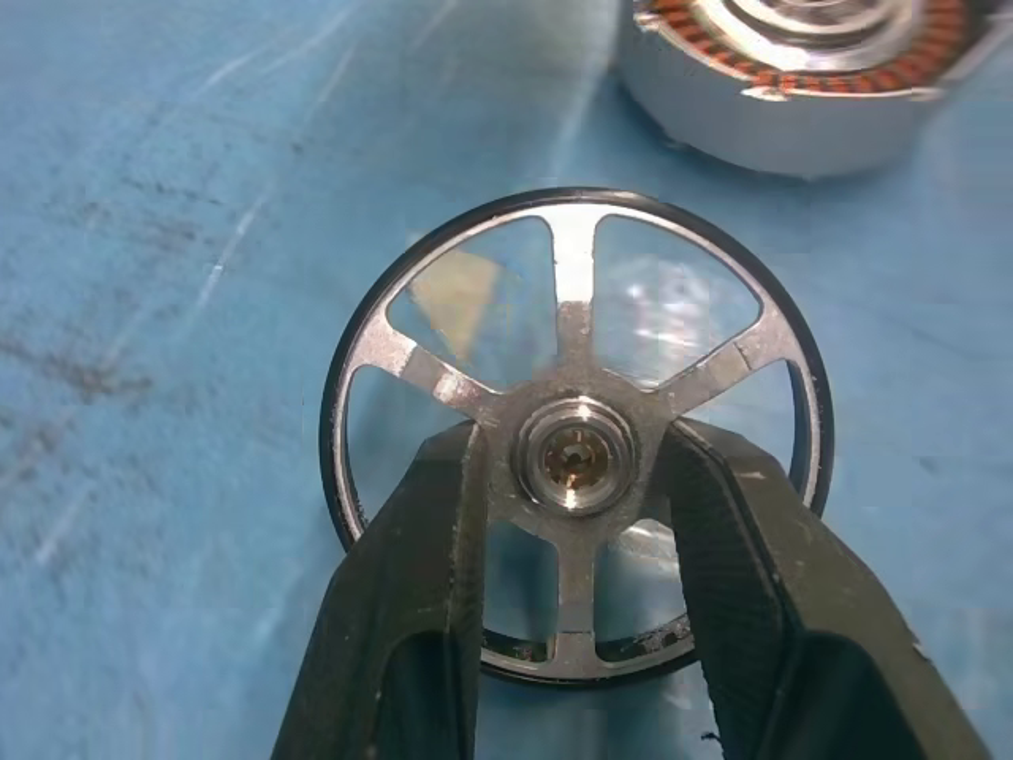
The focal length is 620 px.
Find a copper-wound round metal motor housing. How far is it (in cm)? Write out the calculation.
Pixel: (800, 87)
Edge pixels: (629, 89), (948, 89)
Size in pixels = 948 - 629 = 319 px
Physical size ≈ 7.1 cm
Distance from the camera = focal length × physical size / size in pixels = 620 × 7.1 / 319 = 13.8 cm
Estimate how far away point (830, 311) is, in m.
0.145
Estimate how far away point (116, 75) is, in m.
0.178
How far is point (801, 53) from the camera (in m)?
0.140
